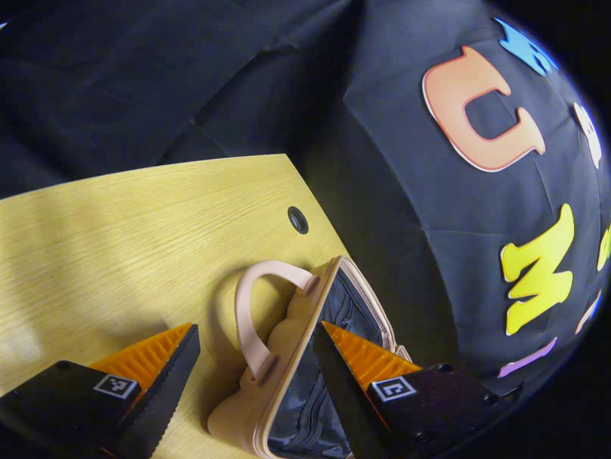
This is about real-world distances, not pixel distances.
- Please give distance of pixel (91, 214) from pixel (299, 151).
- It comes to 0.406 metres.
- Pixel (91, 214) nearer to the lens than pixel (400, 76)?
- yep
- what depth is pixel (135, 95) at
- Maybe 0.304 metres.
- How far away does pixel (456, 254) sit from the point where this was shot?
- Estimated at 0.433 metres.
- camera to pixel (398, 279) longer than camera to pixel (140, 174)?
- yep
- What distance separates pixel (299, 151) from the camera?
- 0.458 metres from the camera.
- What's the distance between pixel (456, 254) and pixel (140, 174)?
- 0.546 metres
